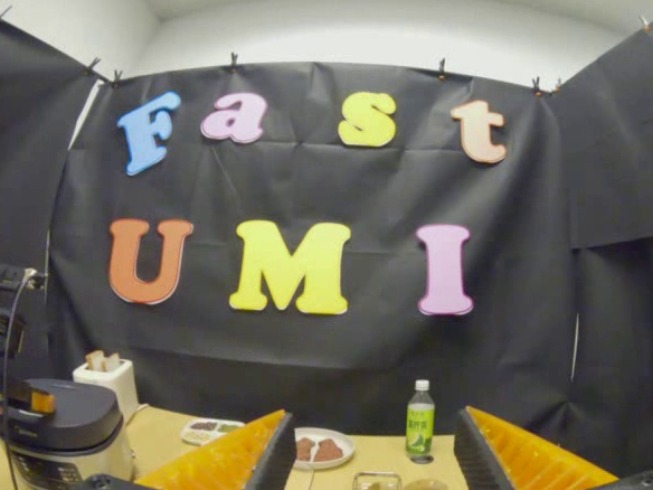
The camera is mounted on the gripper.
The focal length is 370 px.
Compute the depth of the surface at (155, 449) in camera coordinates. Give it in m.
Maybe 0.626 metres.

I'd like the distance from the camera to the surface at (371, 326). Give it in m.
Close to 1.028 metres.

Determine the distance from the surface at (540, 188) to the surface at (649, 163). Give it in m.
~0.434 metres

